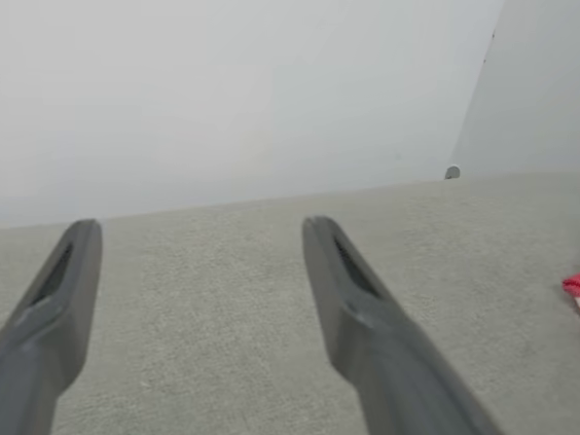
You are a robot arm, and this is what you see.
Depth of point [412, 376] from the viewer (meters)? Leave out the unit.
0.073
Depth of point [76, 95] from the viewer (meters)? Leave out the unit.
0.462
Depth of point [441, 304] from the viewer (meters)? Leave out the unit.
0.349
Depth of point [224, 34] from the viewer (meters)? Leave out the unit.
0.512
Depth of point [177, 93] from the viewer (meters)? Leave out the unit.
0.518
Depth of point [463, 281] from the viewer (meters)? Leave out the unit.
0.376
